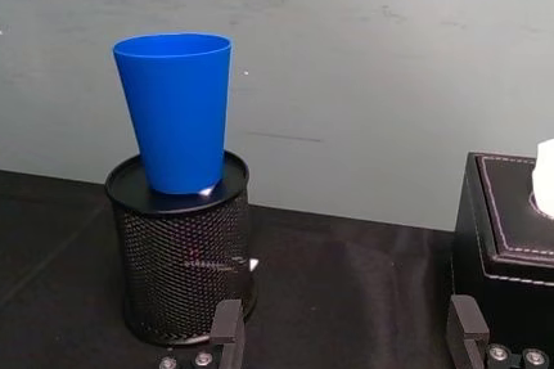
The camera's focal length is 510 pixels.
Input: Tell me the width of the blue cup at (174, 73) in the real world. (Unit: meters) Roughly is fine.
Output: 0.05 meters
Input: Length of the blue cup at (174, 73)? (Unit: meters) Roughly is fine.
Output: 0.09 meters
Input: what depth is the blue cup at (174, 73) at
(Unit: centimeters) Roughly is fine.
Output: 25 centimeters
